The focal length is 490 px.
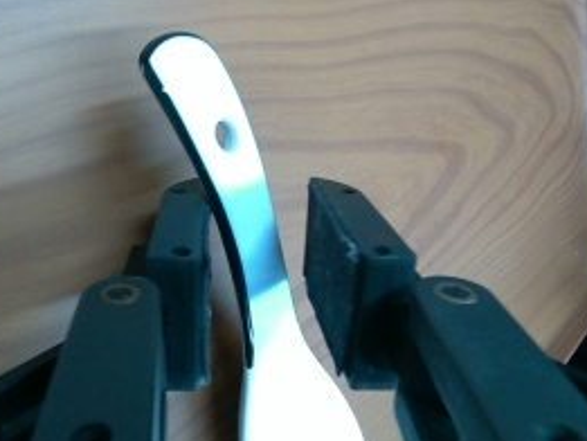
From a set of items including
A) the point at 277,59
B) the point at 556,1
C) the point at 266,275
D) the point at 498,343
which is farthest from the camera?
the point at 556,1

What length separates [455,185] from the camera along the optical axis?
19.9cm

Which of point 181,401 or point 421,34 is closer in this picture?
point 181,401

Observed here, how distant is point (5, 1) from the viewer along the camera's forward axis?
8.2 centimetres

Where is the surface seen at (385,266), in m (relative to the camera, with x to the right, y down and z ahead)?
(0.014, 0.007, 0.081)

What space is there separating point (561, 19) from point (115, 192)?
27.6cm

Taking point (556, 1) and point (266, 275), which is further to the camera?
point (556, 1)

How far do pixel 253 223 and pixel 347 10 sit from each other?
87 mm

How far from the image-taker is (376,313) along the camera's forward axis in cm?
8.4

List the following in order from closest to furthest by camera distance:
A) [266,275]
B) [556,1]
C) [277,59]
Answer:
[266,275], [277,59], [556,1]

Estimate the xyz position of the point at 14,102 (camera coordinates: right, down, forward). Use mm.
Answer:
(-52, -22, 84)

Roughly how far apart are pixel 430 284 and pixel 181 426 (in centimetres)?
6.9

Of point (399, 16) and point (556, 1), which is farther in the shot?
point (556, 1)

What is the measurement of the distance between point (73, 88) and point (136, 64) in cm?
1.5

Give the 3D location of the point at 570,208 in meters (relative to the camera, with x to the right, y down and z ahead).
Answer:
(0.155, -0.007, 0.300)

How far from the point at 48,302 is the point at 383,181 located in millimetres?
110

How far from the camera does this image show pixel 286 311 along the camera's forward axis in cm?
9.9

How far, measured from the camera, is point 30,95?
8.6 centimetres

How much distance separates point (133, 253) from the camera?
9.9cm

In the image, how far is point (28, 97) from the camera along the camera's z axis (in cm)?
8.6

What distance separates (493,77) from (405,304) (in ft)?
0.57

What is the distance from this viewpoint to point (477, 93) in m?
0.21

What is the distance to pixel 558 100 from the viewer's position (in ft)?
0.93
